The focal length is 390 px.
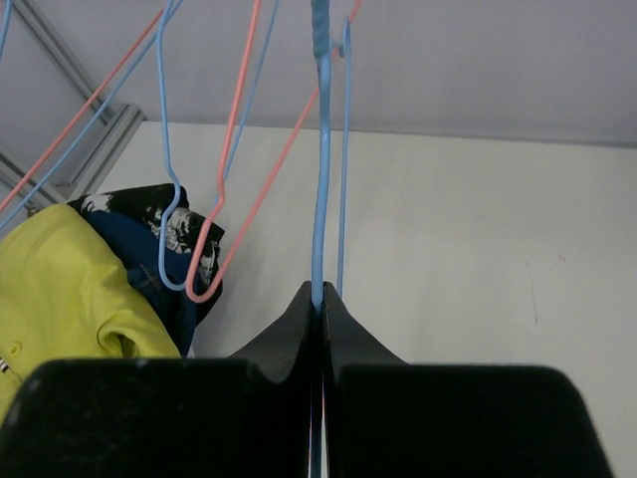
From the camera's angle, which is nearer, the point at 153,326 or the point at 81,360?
the point at 81,360

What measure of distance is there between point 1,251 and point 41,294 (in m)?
0.092

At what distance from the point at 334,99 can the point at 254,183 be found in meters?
0.215

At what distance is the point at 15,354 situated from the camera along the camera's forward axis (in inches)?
15.95

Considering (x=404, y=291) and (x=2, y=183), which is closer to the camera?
(x=404, y=291)

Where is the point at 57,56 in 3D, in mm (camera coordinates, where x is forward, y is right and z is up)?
(751, -519, 362)

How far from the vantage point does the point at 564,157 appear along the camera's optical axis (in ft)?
2.089

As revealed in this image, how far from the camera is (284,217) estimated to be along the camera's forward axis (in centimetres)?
66.4

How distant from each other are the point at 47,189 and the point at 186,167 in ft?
0.787

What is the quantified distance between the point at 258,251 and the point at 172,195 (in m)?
0.177

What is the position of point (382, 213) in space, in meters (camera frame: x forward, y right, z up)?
(0.636, 0.097, 0.046)

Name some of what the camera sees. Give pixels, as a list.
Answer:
- wire (320, 179)

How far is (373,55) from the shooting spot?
2.052 feet

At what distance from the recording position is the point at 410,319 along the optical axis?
532mm

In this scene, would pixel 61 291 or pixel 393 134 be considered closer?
pixel 61 291

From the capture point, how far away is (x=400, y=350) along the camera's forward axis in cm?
51.2

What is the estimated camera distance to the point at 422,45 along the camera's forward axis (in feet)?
1.943

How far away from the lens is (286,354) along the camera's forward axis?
3.15 inches
